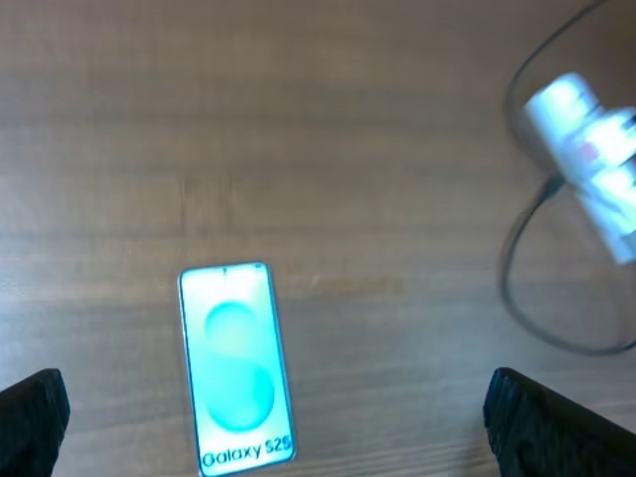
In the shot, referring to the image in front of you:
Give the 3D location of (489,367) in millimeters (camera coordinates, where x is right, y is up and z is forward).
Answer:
(150, -114, 391)

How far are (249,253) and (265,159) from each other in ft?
0.278

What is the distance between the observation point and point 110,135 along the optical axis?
1.073 ft

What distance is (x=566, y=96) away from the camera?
1.562 ft

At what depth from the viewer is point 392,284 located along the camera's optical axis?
379 millimetres

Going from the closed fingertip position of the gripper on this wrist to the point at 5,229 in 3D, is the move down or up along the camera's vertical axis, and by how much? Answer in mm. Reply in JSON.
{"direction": "up", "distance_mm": 40}

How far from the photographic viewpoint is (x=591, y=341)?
0.437m

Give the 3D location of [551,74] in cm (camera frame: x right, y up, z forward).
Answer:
(27.0, 19.0, 52.2)

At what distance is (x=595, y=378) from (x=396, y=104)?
32.3 centimetres

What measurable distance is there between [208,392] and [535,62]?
0.505 m

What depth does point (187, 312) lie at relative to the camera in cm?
31.2

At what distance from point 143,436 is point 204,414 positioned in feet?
0.141

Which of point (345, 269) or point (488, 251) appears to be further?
point (488, 251)

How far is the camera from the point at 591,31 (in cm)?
57.0

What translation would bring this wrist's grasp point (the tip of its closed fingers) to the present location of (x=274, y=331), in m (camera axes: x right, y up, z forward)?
(-0.024, -0.038, 0.237)

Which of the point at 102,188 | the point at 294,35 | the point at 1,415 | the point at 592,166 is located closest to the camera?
the point at 1,415

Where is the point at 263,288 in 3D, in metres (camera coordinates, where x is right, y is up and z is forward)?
(-0.044, -0.039, 0.337)

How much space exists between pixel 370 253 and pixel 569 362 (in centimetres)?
22.0

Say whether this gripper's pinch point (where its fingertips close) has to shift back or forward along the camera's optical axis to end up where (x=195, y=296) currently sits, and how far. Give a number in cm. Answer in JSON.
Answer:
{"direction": "forward", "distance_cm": 22.3}

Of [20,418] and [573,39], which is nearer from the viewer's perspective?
[20,418]

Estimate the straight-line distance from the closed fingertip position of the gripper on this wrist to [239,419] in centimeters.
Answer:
23.8

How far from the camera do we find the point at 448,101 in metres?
0.457

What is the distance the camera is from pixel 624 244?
475 millimetres

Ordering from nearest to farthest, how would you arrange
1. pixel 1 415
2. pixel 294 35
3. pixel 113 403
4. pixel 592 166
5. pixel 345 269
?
pixel 1 415, pixel 113 403, pixel 345 269, pixel 294 35, pixel 592 166

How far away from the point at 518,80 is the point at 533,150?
0.282 feet

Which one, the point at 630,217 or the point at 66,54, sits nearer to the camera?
the point at 66,54

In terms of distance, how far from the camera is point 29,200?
11.60 inches
